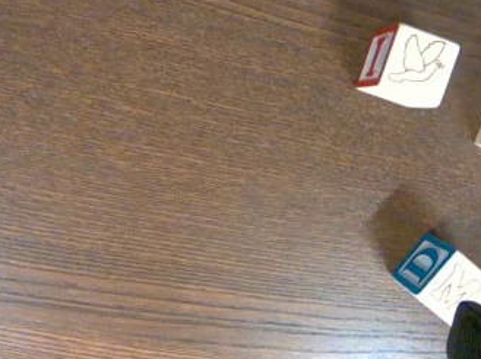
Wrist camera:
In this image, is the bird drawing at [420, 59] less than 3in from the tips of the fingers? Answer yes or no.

No

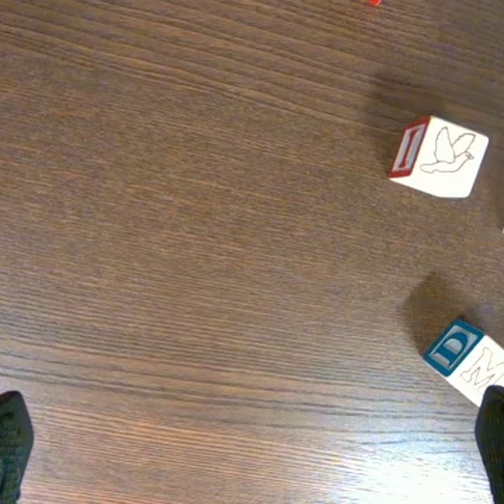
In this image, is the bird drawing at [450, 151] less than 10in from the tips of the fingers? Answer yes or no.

Yes

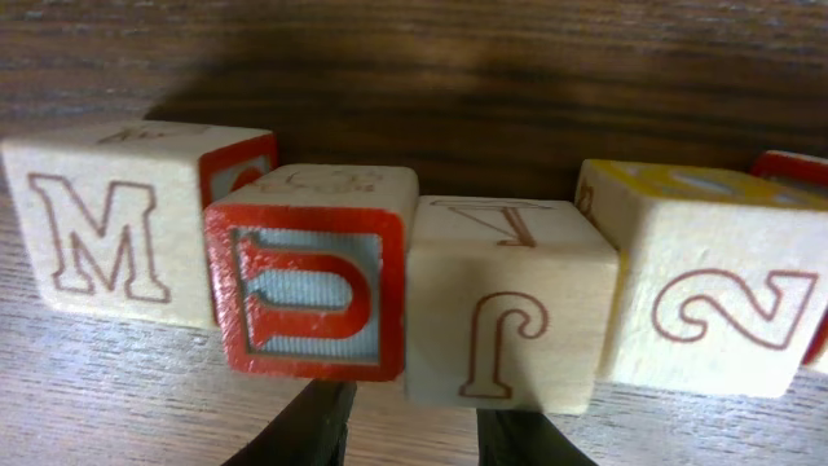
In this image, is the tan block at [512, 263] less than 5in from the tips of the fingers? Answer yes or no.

Yes

